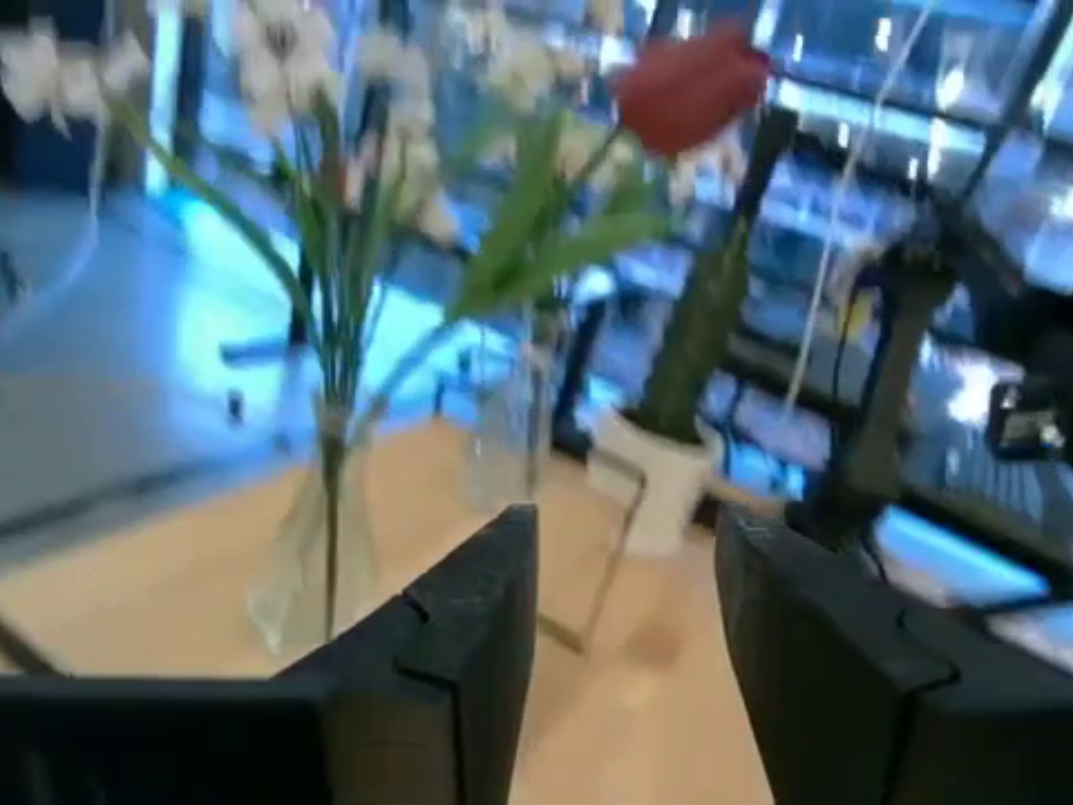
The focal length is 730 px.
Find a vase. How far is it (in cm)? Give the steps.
Location: (302, 611)
Endpoints: (279, 654), (365, 482)
Size in pixels = sqrt((365 - 279)^2 + (654 - 482)^2) = 192 px
Actual size ≈ 9.7 cm
Depth = focal length * actual size / size in pixels = 730 * 9.7 / 192 = 36.9 cm
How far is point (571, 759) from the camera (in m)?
0.534
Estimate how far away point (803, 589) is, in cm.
7.5
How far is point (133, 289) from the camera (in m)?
2.919
